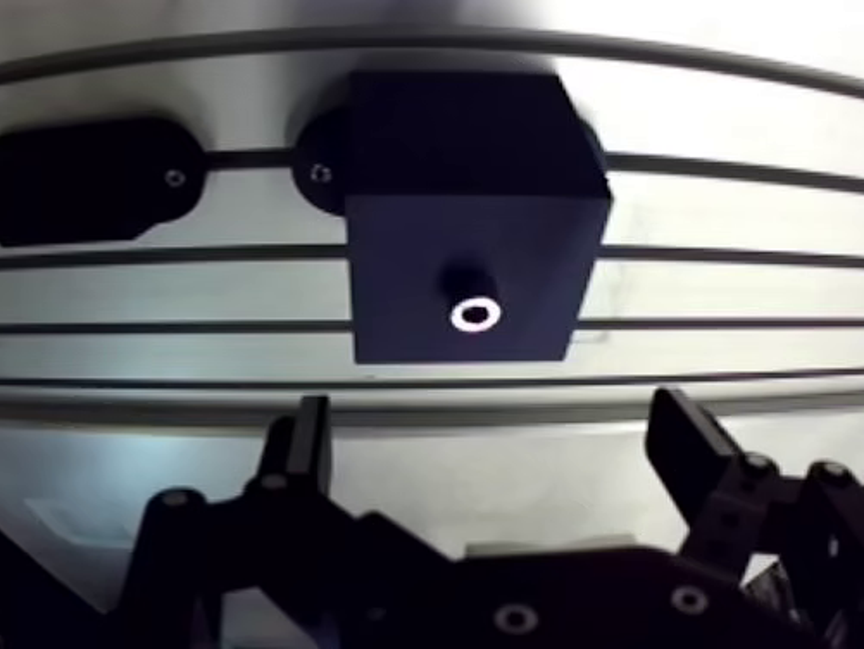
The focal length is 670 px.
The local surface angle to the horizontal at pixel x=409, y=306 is 1°.
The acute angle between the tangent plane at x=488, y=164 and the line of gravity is 1°.
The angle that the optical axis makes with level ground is 40°.
